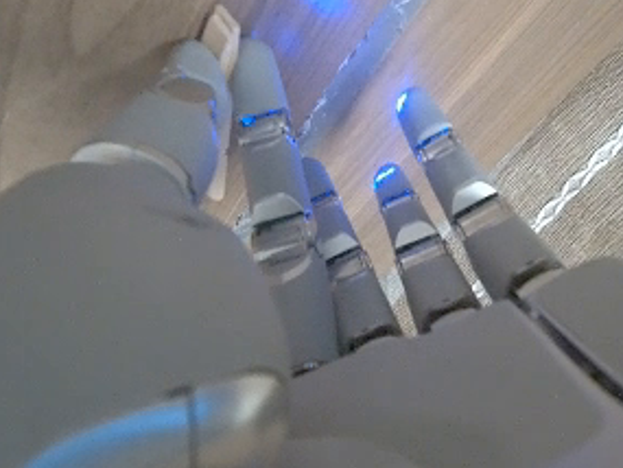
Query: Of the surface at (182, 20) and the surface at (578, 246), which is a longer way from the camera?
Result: the surface at (578, 246)
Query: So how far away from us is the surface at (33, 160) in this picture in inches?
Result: about 4.4 inches
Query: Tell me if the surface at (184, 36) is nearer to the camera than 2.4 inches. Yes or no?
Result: no
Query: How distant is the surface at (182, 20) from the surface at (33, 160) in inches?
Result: about 1.7 inches
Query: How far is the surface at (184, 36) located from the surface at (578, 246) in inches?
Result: about 14.4 inches
